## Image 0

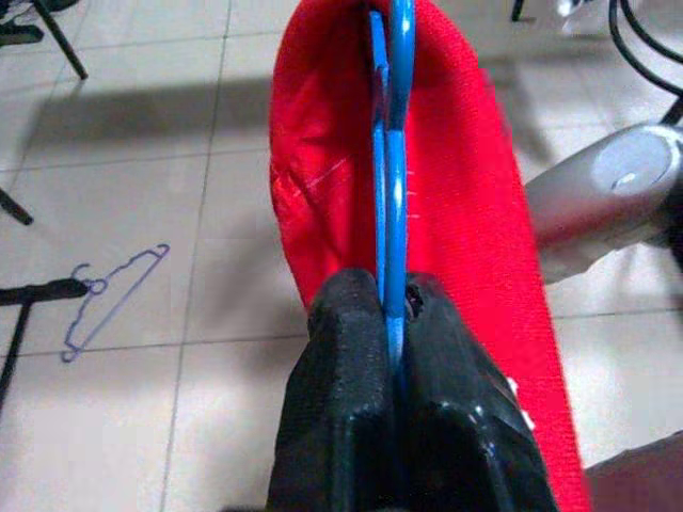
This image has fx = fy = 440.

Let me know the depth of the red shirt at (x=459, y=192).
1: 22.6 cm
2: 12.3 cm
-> 2
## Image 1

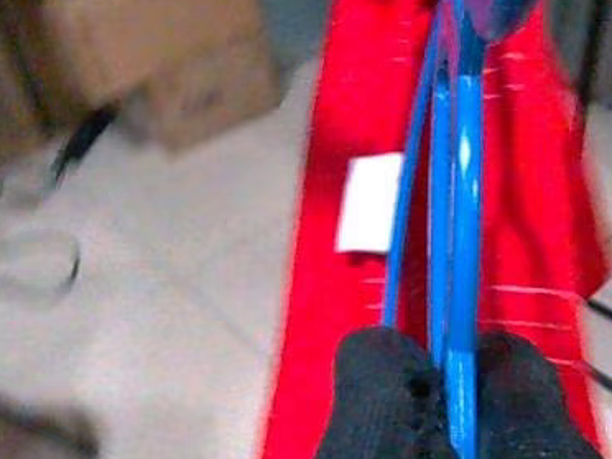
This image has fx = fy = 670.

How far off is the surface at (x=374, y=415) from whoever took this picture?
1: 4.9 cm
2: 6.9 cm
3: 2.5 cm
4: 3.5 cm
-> 2
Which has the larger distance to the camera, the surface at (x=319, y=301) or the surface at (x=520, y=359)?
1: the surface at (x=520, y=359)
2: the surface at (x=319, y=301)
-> 2
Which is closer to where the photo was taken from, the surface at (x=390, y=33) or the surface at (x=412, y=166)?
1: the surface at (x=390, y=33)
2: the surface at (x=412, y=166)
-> 2
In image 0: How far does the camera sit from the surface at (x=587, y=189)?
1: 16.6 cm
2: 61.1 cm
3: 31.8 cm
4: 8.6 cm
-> 3
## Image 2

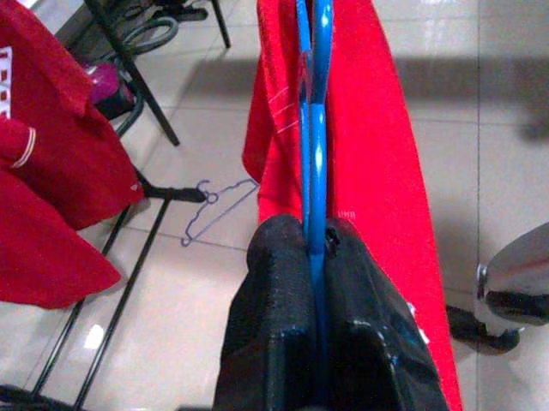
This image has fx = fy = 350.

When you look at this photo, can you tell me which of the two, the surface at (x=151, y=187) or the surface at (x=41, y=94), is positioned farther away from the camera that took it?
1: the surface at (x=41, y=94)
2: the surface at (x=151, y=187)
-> 2
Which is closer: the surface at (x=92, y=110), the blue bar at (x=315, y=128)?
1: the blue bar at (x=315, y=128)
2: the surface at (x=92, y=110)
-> 1
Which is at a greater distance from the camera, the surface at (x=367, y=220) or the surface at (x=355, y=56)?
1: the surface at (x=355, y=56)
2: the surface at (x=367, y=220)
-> 1
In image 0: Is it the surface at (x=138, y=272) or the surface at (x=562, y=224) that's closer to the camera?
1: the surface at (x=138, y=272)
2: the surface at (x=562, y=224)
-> 2
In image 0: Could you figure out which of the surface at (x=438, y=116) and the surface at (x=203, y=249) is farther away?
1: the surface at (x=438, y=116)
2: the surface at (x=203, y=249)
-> 2
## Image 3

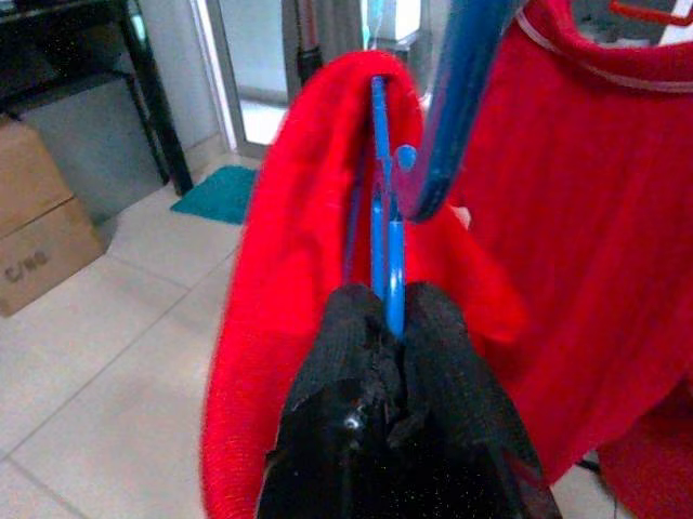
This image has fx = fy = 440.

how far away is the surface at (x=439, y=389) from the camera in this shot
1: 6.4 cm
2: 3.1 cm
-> 1
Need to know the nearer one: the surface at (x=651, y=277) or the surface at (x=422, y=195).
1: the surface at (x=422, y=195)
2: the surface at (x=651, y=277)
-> 1
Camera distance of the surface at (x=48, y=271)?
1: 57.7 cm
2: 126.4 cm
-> 2
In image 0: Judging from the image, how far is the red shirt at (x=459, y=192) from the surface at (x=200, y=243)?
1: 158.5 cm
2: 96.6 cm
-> 2
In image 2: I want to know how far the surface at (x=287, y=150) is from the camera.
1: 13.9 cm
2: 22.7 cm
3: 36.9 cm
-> 1
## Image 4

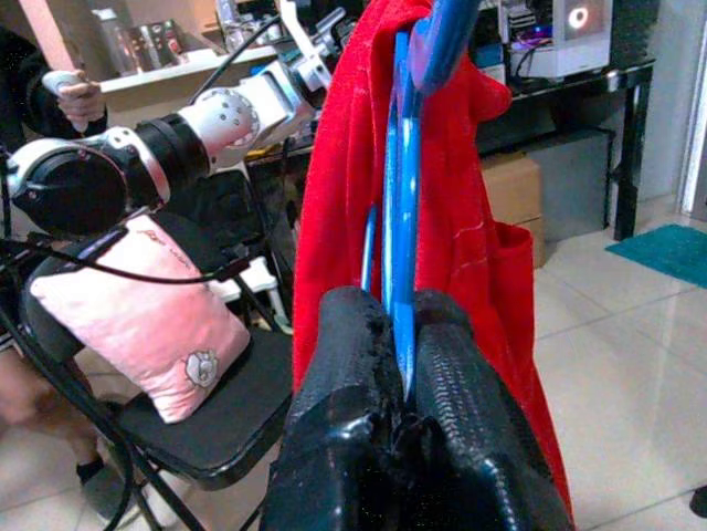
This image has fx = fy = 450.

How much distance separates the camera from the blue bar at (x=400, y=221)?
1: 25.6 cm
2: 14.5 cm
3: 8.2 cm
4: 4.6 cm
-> 3
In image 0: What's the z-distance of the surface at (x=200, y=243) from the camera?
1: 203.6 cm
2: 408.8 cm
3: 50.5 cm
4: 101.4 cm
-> 4
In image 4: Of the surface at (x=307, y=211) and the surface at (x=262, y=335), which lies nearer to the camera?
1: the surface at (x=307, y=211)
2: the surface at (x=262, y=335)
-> 1
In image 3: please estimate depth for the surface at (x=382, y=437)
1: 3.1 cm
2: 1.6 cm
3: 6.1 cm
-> 3
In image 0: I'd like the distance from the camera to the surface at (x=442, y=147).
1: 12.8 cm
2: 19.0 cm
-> 1
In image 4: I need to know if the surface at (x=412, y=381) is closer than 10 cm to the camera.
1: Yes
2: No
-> 1
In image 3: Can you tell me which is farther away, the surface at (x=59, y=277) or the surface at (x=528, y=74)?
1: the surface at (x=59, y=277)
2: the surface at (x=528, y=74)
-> 1
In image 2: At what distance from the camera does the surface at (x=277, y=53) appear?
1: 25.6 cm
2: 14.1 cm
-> 2
